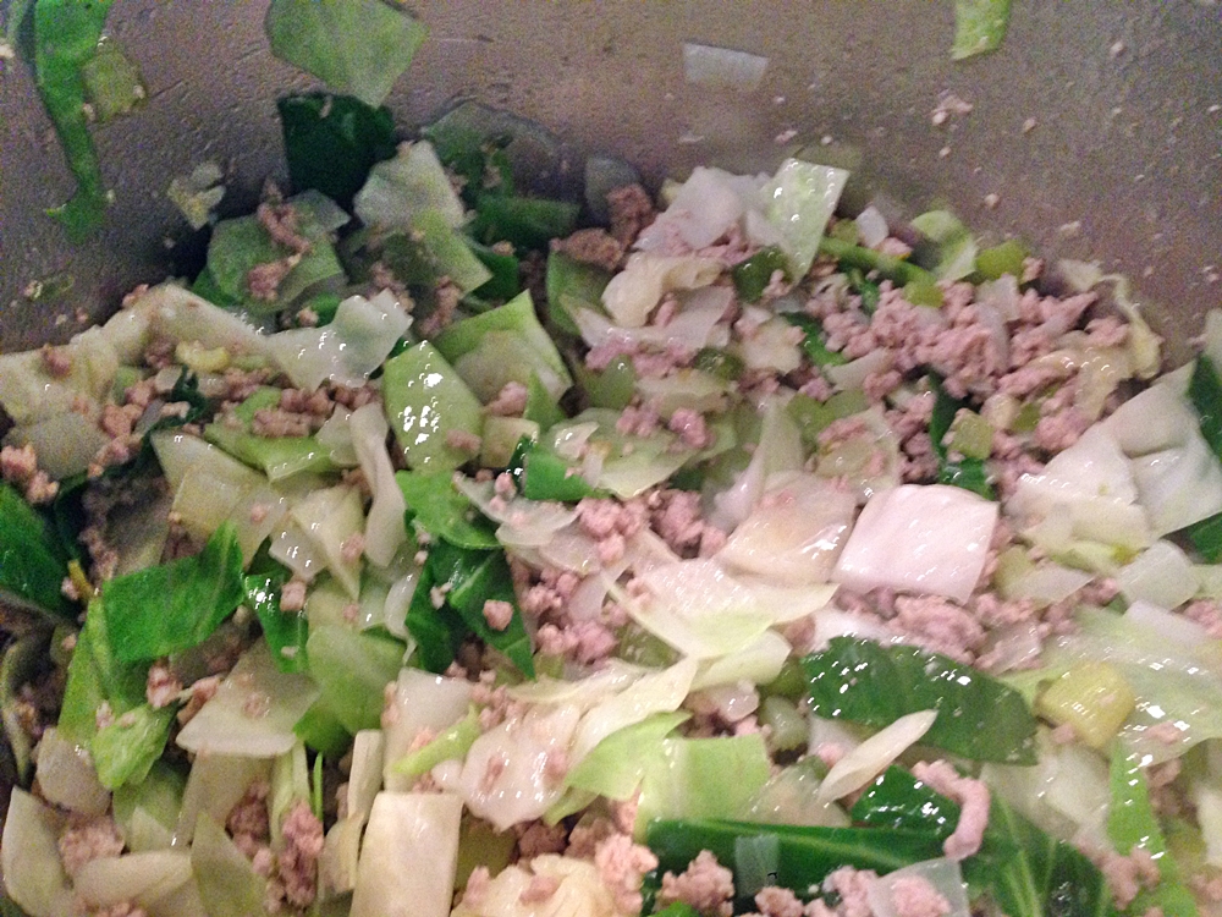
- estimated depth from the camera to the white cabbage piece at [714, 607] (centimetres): 25
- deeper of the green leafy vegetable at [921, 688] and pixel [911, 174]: pixel [911, 174]
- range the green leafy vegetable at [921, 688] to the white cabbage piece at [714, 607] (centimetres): 4
